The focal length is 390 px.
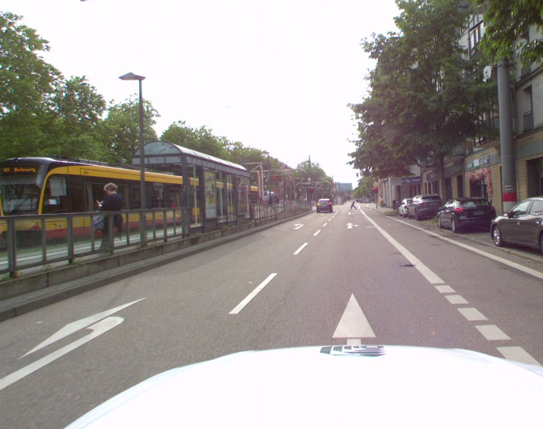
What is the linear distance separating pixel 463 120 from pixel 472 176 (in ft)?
27.9

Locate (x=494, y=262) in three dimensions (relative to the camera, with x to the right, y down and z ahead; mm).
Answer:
(4993, 1091, 7991)

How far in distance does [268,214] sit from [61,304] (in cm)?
1928

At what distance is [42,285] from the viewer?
7354 mm

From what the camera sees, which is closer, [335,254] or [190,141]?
[335,254]

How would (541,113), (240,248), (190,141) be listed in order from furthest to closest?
(190,141) > (541,113) > (240,248)

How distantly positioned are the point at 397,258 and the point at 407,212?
67.5ft

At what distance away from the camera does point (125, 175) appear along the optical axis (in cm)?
2113

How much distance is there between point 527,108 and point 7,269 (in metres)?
21.1

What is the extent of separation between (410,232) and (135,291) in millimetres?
12893

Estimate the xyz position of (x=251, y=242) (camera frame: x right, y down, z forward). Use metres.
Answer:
(-0.57, 0.99, 14.86)

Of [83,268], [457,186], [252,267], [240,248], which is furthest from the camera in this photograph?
[457,186]

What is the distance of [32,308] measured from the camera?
6.29 m

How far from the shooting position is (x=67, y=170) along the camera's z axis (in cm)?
1734

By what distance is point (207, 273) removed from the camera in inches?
339

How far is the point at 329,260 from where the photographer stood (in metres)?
9.62

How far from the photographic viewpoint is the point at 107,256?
9051 millimetres

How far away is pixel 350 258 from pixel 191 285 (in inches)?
165

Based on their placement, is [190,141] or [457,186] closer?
[457,186]

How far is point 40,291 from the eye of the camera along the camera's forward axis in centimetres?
685

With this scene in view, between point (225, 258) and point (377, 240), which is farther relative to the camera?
point (377, 240)

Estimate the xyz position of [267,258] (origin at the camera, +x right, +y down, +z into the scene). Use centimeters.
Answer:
(-1, 111, 1043)

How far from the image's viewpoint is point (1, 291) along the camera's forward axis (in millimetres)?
6664
